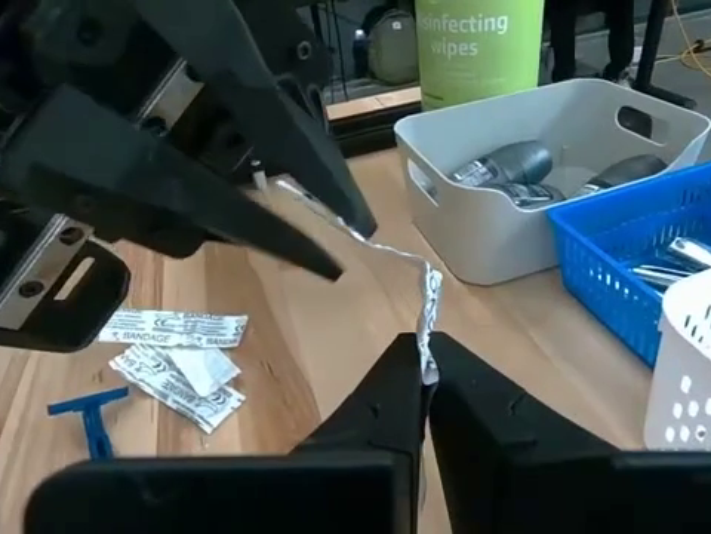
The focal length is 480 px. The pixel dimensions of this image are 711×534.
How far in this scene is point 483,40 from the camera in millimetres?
381

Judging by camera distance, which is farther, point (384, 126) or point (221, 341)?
point (384, 126)

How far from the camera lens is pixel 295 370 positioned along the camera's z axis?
0.296 metres

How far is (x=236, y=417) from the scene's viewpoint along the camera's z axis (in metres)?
0.274

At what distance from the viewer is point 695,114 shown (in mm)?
320

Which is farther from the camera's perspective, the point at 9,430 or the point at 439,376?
the point at 9,430

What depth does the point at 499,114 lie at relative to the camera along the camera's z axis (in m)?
0.401

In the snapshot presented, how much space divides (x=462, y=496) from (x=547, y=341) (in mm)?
232

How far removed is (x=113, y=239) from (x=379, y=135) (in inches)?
17.18

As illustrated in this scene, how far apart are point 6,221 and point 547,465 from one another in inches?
6.18

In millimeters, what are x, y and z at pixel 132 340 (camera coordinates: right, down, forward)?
(-149, 49, 329)

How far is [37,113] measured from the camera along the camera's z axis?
114 millimetres

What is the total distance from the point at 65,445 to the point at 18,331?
15.6 centimetres

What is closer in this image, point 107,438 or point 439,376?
point 439,376

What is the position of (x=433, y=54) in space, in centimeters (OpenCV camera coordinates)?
(6.8, -18.4, 40.9)

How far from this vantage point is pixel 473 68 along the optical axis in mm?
396

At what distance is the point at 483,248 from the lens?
0.312 m

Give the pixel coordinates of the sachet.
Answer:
(430, 304)
